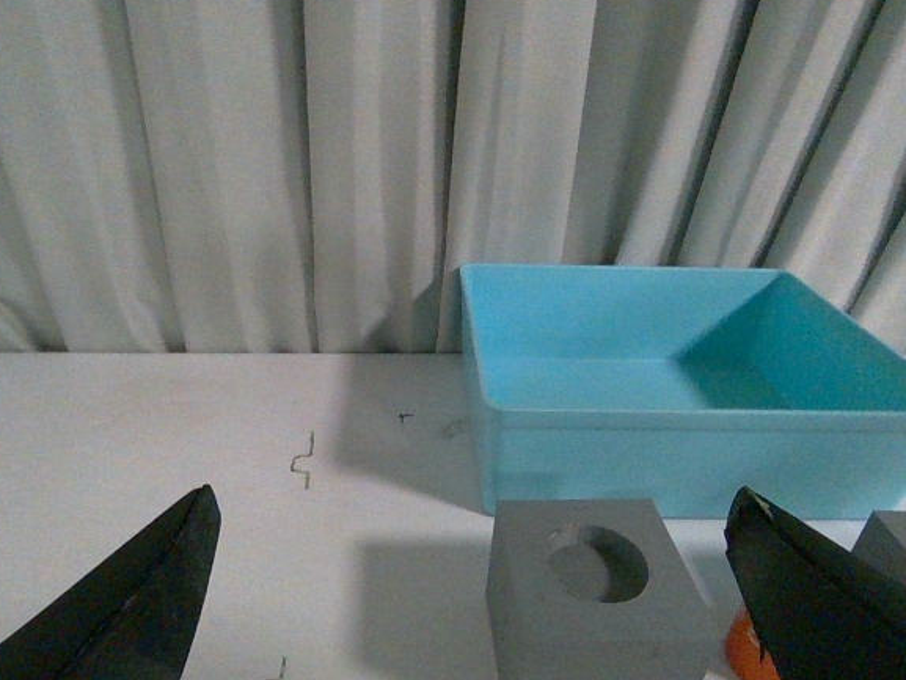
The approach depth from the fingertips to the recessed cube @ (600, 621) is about 4.4 inches.
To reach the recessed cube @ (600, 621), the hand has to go right.
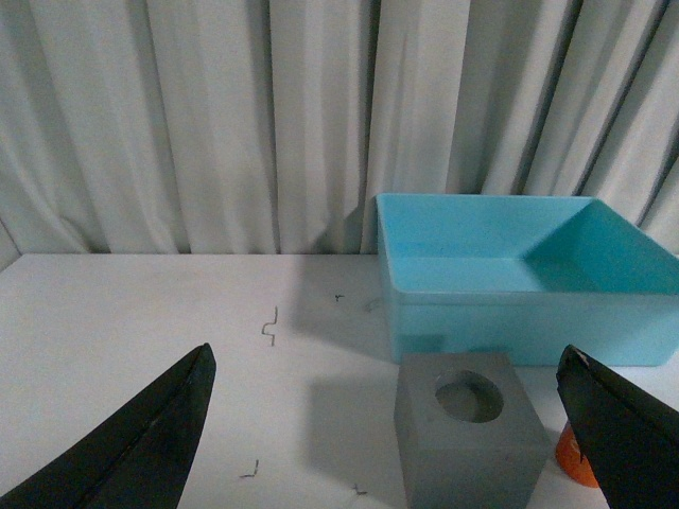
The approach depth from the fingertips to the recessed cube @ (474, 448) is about 4.0 inches.
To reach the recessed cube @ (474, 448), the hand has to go right.
